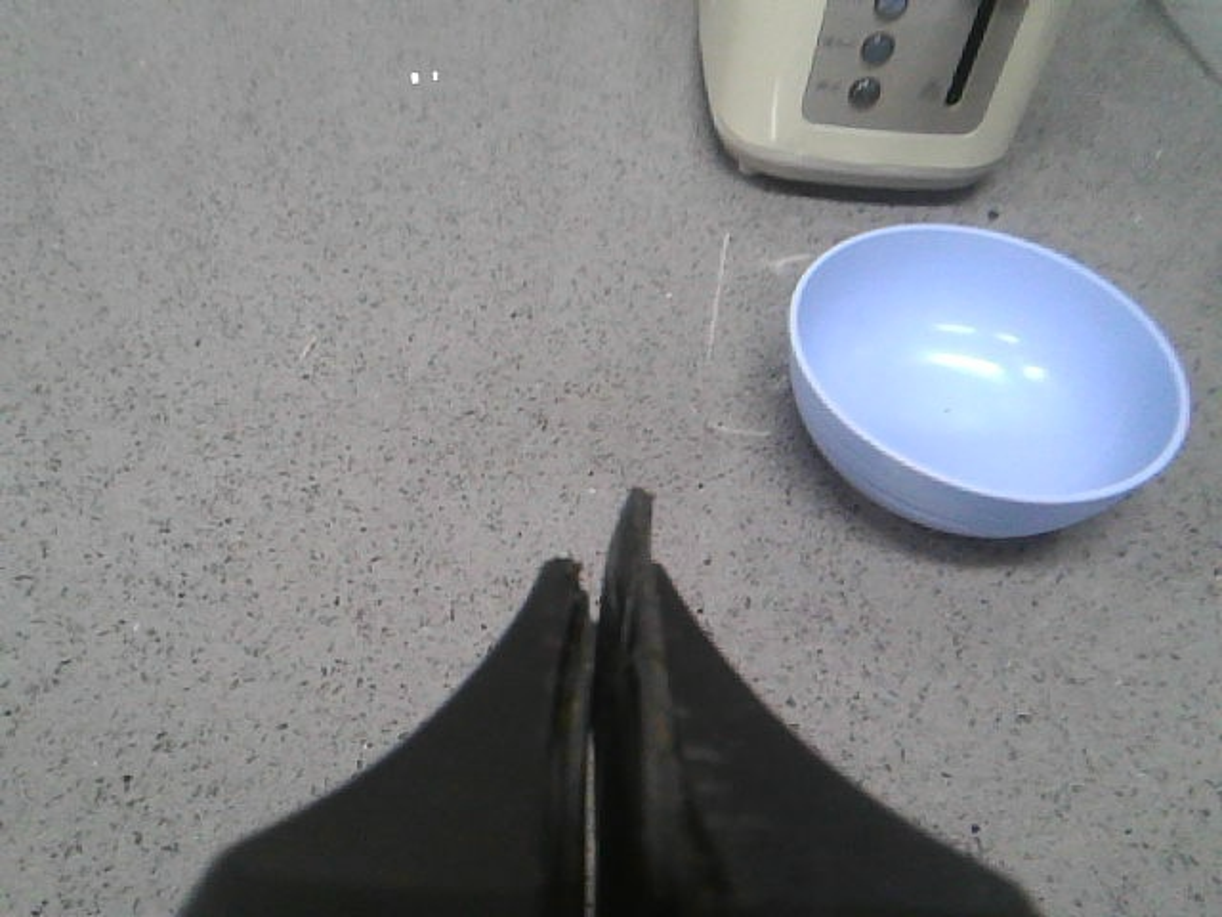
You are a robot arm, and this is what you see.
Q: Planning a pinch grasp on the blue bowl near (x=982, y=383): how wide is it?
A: Close to 13 cm.
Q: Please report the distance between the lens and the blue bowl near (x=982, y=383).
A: About 37 cm.
